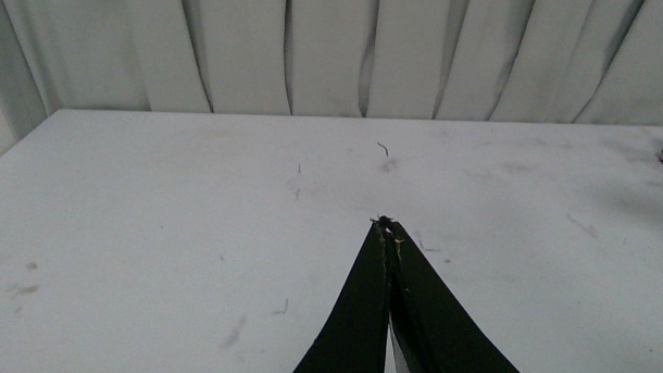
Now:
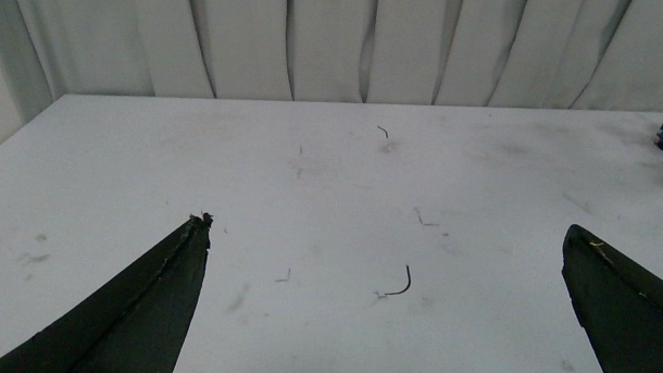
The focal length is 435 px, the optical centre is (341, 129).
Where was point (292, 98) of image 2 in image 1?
[291, 112]
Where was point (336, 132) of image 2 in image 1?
[335, 149]
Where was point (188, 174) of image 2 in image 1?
[184, 195]
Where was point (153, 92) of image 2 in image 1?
[149, 107]
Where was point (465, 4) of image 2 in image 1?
[467, 20]
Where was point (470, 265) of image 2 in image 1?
[472, 295]
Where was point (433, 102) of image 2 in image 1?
[434, 117]
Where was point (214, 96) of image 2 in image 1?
[211, 110]
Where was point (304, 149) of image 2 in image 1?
[303, 168]
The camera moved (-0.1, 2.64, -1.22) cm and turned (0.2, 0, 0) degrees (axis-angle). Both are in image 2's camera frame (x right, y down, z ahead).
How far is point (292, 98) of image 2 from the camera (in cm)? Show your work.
Match in image 1: (291, 112)
Lens distortion: small
Corrected for the turn = (291, 112) rotated by (-0.2, 0, 0) degrees = (291, 114)
Disparity in y = 114 - 98 = 16 px
Pixels from centre = 114 - 129 = -15 px
Depth = (focal length · move down - pixels from centre · move ahead) / disparity = (435 · 2.64 - (-15) · (-1.22)) / 16 = (1148.4 - 18.3) / 16 = 1130.1 / 16 = 70.6 cm
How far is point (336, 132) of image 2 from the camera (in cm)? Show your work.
Match in image 1: (335, 149)
Lens distortion: small
Corrected for the turn = (335, 149) rotated by (-0.2, 0, 0) degrees = (335, 151)
Disparity in y = 151 - 132 = 19 px
Pixels from centre = 151 - 129 = 22 px
Depth = (focal length · move down - pixels from centre · move ahead) / disparity = (435 · 2.64 - 22 · (-1.22)) / 19 = (1148.4 - (-26.84)) / 19 = 1175.24 / 19 = 61.9 cm
